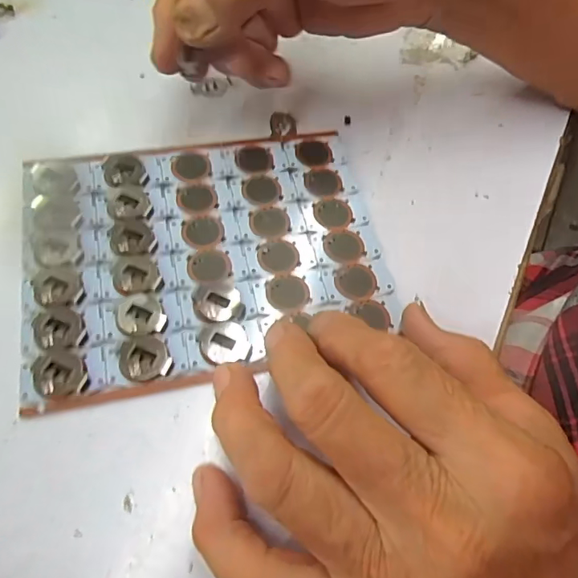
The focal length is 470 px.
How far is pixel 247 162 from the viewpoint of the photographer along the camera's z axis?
0.23 meters

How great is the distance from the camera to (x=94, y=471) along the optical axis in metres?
0.16

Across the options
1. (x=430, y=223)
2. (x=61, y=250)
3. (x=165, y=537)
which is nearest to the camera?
(x=165, y=537)

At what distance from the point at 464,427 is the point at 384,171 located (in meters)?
0.15

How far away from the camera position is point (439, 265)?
21.2cm

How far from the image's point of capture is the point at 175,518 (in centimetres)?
15.6

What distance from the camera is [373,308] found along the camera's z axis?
19.9 cm

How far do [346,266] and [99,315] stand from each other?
0.10m

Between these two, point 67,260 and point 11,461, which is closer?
point 11,461

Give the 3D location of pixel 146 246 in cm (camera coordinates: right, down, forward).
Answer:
(-6.0, -1.8, 19.8)

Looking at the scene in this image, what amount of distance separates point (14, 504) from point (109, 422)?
3.7 cm

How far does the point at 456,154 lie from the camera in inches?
9.96

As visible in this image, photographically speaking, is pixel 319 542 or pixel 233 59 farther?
pixel 233 59

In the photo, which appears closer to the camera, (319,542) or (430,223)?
(319,542)

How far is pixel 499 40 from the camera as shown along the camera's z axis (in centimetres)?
23.2

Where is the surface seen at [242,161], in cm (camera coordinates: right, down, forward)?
(-2.2, -6.2, 22.9)

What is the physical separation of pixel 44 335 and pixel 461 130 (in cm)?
23.2

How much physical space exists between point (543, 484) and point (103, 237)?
0.592ft

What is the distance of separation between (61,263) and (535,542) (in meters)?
0.18

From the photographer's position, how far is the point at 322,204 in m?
0.22

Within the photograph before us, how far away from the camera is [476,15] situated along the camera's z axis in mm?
218

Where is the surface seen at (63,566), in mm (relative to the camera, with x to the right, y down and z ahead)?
(-70, 86, 146)

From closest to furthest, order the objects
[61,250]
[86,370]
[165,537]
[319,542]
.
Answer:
[319,542], [165,537], [86,370], [61,250]
